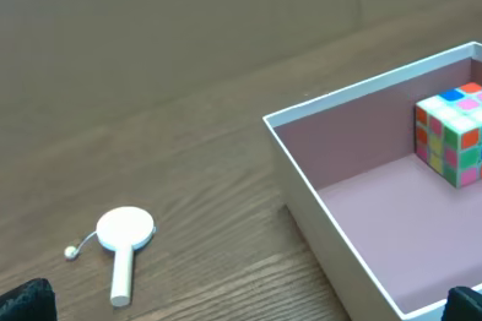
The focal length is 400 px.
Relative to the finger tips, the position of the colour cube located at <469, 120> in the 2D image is higher.
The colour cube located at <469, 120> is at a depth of 0.301 m.
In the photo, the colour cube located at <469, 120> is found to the right of the gripper.
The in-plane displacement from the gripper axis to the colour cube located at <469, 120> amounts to 0.166 m right and 0.034 m down.
